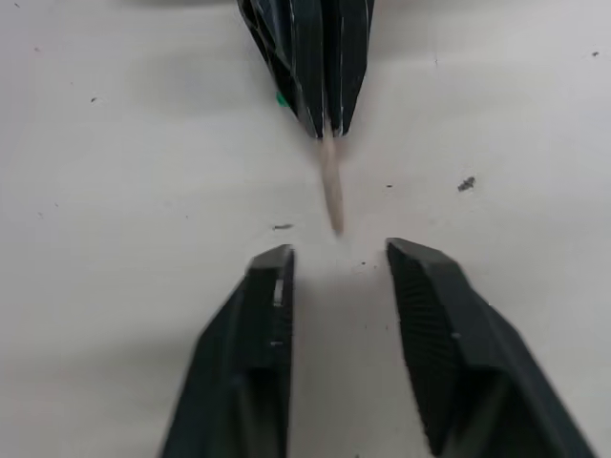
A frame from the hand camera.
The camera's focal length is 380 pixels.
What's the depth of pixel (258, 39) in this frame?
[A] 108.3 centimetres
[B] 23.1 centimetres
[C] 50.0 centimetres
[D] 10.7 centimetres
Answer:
[D] 10.7 centimetres
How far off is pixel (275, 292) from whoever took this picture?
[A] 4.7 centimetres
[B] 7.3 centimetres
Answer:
[B] 7.3 centimetres
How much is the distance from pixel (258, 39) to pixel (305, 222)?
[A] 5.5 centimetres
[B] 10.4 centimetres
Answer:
[A] 5.5 centimetres
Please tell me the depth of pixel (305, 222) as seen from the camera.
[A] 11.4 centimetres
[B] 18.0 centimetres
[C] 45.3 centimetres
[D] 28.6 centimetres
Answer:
[A] 11.4 centimetres
